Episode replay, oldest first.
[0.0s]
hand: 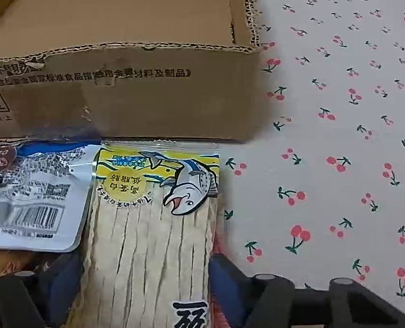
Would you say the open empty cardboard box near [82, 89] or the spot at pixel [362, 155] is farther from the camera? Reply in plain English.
I'd go with the spot at pixel [362, 155].
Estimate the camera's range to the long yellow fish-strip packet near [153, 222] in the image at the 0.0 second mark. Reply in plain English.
I'd estimate 167 mm.
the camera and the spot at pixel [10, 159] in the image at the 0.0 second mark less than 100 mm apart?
Nope
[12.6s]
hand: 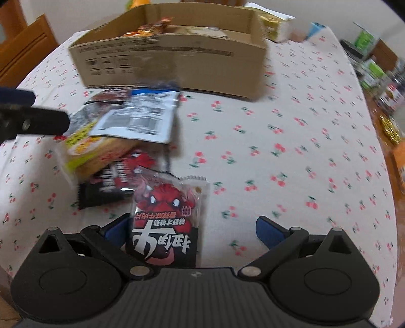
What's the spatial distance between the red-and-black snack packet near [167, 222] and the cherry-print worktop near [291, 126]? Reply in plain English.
About 182 mm.
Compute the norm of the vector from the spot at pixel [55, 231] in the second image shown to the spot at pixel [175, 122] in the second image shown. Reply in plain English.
About 162 mm.
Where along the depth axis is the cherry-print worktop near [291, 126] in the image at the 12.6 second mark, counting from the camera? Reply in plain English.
Its depth is about 204 mm.
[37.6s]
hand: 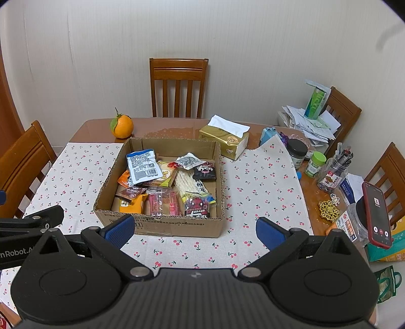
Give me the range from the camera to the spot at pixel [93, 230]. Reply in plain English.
Its depth is about 82 mm.
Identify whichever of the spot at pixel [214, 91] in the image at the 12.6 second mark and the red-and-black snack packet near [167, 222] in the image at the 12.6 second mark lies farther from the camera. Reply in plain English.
I'd go with the spot at pixel [214, 91] in the image at the 12.6 second mark.
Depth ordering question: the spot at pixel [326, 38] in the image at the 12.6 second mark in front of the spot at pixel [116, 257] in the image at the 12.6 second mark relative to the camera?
Nope
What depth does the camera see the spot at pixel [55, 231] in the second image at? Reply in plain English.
Approximately 70 mm.
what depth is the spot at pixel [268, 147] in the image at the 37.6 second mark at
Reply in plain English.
Maybe 562 mm.
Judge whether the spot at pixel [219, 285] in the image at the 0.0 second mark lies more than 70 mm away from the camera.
Yep
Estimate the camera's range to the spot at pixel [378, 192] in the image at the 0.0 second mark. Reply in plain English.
It's roughly 219 mm from the lens.
